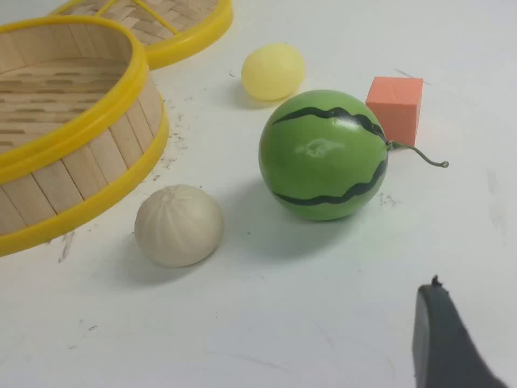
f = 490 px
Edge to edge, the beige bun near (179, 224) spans 5 centimeters.
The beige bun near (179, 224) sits 27 centimeters from the camera.
